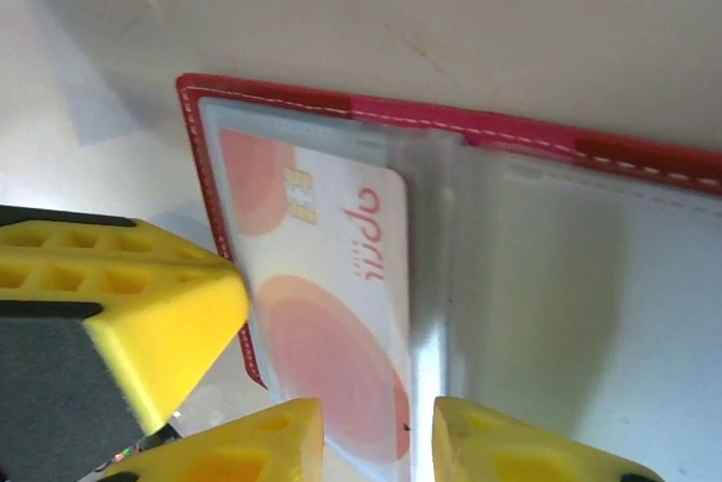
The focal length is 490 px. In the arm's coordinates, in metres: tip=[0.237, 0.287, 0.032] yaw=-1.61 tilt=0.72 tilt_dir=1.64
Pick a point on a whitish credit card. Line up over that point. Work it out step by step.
Whitish credit card: pixel (337, 296)
Spot straight below the gripper: (415, 388)
Gap right in the picture ≈ -0.022 m
Gap up in the picture ≈ 0.013 m
Picture right, in the arm's axes = (cos(yaw), sin(yaw)) = (cos(-1.61), sin(-1.61)) = (-0.039, -0.999)
Picture up, in the arm's axes = (-sin(yaw), cos(yaw)) = (0.999, -0.039)
Move = gap right · picture right + gap up · picture up = -0.022 · (-0.039, -0.999) + 0.013 · (0.999, -0.039) = (0.014, 0.021) m
Goal = tip + move = (0.237, 0.287) + (0.014, 0.021) = (0.251, 0.308) m
Distance to move = √(0.014² + 0.021²) = 0.025 m
Lined up already (within 0.02 m)? 0.025 ≥ 0.02, so no
